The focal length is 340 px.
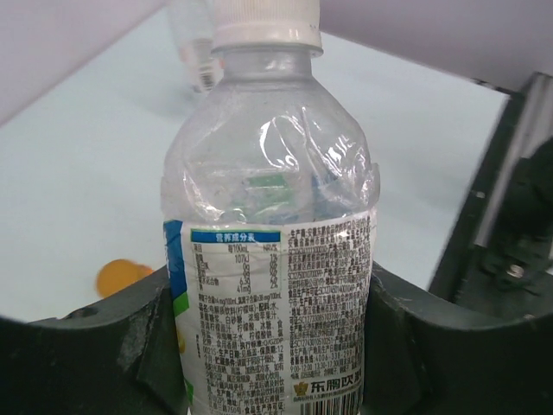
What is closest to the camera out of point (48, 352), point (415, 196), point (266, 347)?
point (48, 352)

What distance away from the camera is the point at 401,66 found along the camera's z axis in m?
0.609

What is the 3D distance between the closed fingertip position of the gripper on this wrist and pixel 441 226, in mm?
371

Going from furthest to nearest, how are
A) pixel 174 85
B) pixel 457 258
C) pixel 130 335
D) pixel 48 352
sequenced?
pixel 174 85
pixel 457 258
pixel 130 335
pixel 48 352

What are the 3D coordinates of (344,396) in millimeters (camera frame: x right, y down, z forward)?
(19, 55, 100)

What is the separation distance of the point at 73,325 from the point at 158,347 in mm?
28

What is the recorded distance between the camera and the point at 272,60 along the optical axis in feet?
0.299

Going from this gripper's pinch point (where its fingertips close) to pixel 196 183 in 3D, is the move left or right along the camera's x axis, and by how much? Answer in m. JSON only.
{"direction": "left", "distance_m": 0.019}

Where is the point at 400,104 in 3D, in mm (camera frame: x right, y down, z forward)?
(202, -177, 561)

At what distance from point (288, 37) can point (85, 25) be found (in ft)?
2.300

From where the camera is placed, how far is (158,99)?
0.585 meters

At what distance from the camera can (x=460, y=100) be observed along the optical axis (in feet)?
1.847

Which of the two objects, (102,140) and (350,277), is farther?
(102,140)

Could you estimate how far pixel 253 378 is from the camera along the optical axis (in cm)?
9.2

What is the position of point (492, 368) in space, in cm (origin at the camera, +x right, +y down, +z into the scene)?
(3.2, 2.3, 5.0)

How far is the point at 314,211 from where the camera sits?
0.285 feet

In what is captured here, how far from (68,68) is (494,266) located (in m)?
0.765

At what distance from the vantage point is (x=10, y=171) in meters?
0.517

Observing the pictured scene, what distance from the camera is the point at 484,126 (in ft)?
1.750

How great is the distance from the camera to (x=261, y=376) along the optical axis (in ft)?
0.302

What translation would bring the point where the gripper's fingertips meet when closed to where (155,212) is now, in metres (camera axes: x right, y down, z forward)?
(-0.172, -0.015, 0.322)

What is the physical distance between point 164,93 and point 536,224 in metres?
0.588

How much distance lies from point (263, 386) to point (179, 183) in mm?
60

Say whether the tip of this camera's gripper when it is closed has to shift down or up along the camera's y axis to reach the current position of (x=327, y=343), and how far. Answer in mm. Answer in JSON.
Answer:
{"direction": "down", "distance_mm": 20}

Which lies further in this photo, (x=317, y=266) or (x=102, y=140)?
(x=102, y=140)

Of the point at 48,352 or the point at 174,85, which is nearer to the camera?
the point at 48,352
